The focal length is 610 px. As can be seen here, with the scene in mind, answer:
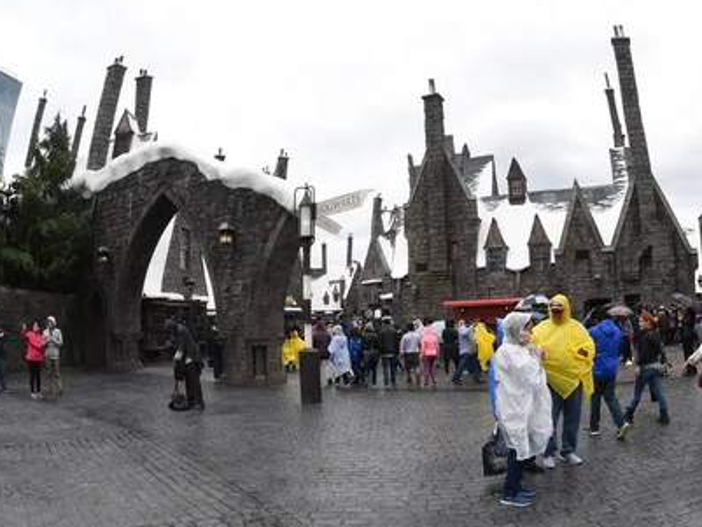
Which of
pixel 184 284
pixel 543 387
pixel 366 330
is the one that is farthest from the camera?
pixel 184 284

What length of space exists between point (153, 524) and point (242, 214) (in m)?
13.3

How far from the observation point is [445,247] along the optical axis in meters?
35.0

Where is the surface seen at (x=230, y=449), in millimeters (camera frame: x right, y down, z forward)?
(-1471, 2294, 7716)

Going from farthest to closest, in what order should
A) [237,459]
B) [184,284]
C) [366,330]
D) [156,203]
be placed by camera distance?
[184,284]
[156,203]
[366,330]
[237,459]

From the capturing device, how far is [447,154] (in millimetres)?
35419

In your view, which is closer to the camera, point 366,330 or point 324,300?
point 366,330

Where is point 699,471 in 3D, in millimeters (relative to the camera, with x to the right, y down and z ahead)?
(3276, 1964, 5416)

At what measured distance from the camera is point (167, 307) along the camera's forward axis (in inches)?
1136

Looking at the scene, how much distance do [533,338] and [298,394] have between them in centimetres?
875

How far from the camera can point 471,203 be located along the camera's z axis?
35650mm

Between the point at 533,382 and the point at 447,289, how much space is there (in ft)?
98.5

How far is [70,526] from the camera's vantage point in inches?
189

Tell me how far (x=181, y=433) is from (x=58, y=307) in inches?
615

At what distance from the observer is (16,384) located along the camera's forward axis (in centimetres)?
1721

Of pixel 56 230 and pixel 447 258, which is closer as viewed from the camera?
pixel 56 230

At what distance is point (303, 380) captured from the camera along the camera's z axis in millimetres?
12253

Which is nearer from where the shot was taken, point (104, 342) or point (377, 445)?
point (377, 445)

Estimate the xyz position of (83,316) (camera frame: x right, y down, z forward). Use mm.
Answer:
(-9748, 1944, 23637)

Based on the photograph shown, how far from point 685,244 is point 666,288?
267 cm

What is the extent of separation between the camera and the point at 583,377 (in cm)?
611

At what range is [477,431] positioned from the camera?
808cm

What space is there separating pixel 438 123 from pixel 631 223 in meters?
12.4
